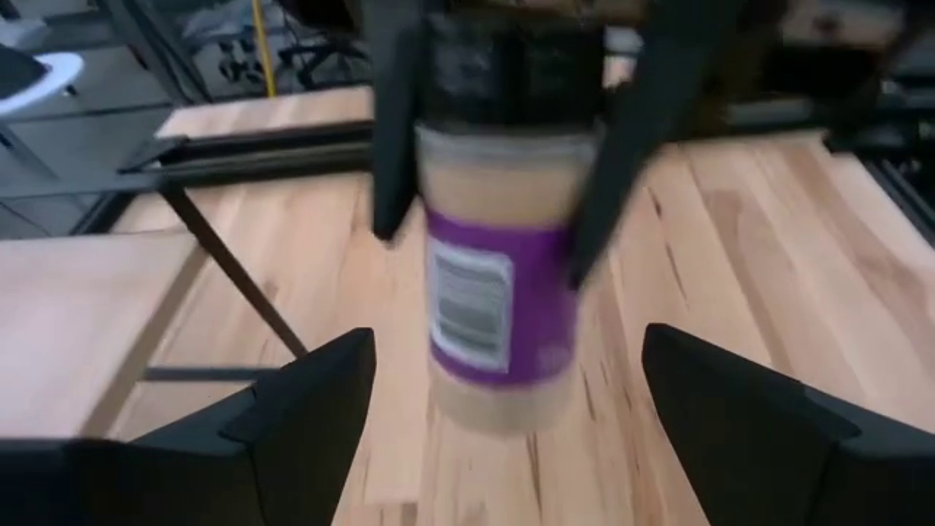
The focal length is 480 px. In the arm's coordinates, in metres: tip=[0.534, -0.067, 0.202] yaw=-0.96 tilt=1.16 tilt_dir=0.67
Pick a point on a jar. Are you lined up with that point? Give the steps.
Jar: at (490, 294)
Going straight down, the gripper lands at: (525, 429)
Error right in the picture ≈ -0.005 m
Error up in the picture ≈ 0.016 m
Picture right, in the arm's axes = (cos(yaw), sin(yaw)) = (cos(-0.96), sin(-0.96)) = (0.574, -0.819)
Picture up, in the arm's axes = (-sin(yaw), cos(yaw)) = (0.819, 0.574)
Move = error right × picture right + error up × picture up = -0.005 × (0.574, -0.819) + 0.016 × (0.819, 0.574) = (0.010, 0.013) m
Target = tip + move = (0.534, -0.067) + (0.010, 0.013) = (0.544, -0.054) m
Distance to move = √(0.010² + 0.013²) = 0.016 m
Lined up (within 0.02 m)? 0.016 < 0.02, so yes
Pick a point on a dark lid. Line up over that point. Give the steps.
Dark lid: at (504, 81)
Going straight down, the gripper lands at: (525, 429)
Error right in the picture ≈ 0.004 m
Error up in the picture ≈ 0.032 m
Picture right, in the arm's axes = (cos(yaw), sin(yaw)) = (cos(-0.96), sin(-0.96)) = (0.574, -0.819)
Picture up, in the arm's axes = (-sin(yaw), cos(yaw)) = (0.819, 0.574)
Move = error right × picture right + error up × picture up = 0.004 × (0.574, -0.819) + 0.032 × (0.819, 0.574) = (0.029, 0.015) m
Target = tip + move = (0.534, -0.067) + (0.029, 0.015) = (0.563, -0.052) m
Distance to move = √(0.029² + 0.015²) = 0.033 m
Lined up before moving (within 0.02 m)? 0.033 ≥ 0.02, so no
